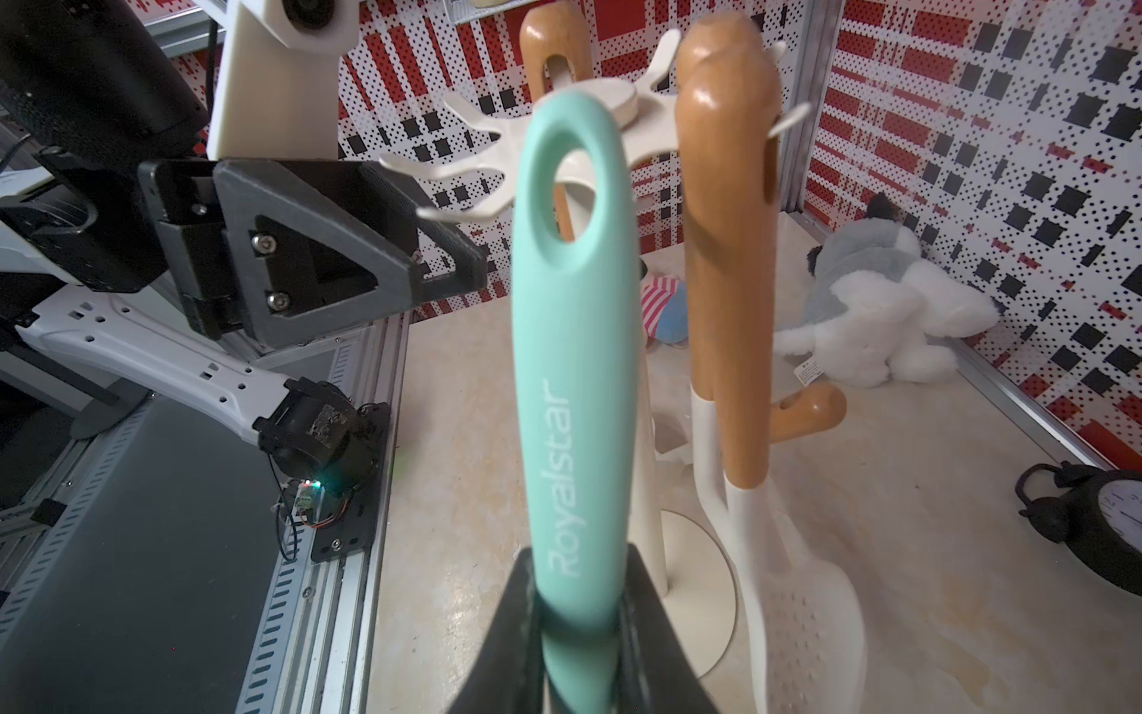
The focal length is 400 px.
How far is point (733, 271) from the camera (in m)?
0.10
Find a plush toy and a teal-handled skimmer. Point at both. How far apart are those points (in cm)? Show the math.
Plush toy: pixel (886, 301), depth ≈ 41.0 cm
Teal-handled skimmer: pixel (573, 281), depth ≈ 6.4 cm
Offset in the image plane ≈ 32.2 cm
Depth offset = 41.0 - 6.4 = 34.6 cm
Distance = √(offset in the image plane² + depth offset²) = √(32.2² + 34.6²) = 47.3 cm
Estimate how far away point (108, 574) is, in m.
0.52
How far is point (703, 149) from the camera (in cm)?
8.3
